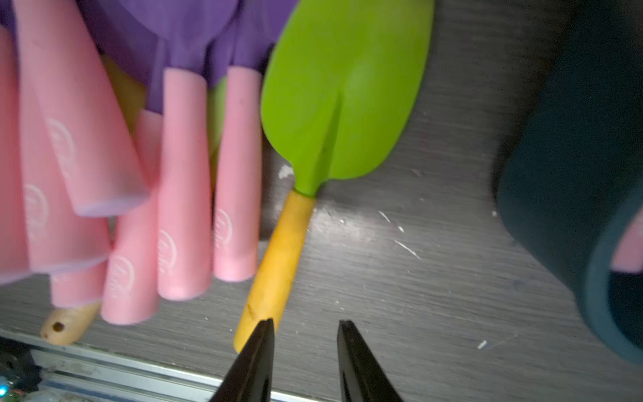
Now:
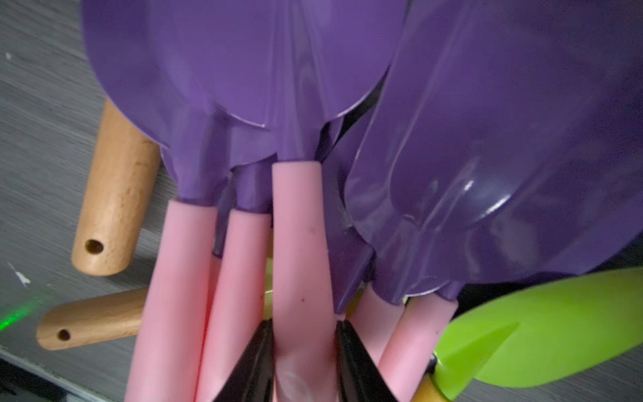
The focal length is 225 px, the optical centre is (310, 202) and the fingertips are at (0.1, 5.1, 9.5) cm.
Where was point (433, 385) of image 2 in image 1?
[292, 191]
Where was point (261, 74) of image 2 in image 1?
out of view
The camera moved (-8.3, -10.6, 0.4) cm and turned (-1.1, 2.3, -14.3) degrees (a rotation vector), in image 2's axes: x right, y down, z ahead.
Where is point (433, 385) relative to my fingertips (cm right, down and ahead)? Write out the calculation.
Match in image 1: (292, 191)
Lens distortion: small
Without the rotation = (292, 191) rotated by (1.1, -2.3, 14.3) degrees = (287, 181)
Parallax in y = 181 - 385 = -204 px
Pixels from centre = 181 - 202 = -21 px
Depth = (focal length * move down - pixels from centre * move ahead) / parallax = (225 * (-10.6) - (-21) * 0.4) / (-204) = (-2385 - (-8.4)) / (-204) = -2376.6 / (-204) = 11.7 cm
Right of the camera ≈ 6.5 cm
Down from the camera ≈ 8.9 cm
From the fingertips = (right, down, depth) - fingertips = (6.5, 8.9, 11.7) - (0.1, 5.1, 9.5) = (6.4, 3.8, 2.2) cm
Between the fingers? no
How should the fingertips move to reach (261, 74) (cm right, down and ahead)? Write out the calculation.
Match in image 1: out of view, so can't triangulate
Estimated depth ≈ 7.5 cm
Right of the camera ≈ -1.7 cm
Down from the camera ≈ -4.0 cm
From the fingertips = (right, down, depth) - fingertips = (-1.7, -4.0, 7.5) - (0.1, 5.1, 9.5) = (-1.8, -9.1, -2.0) cm
Between the fingers? no
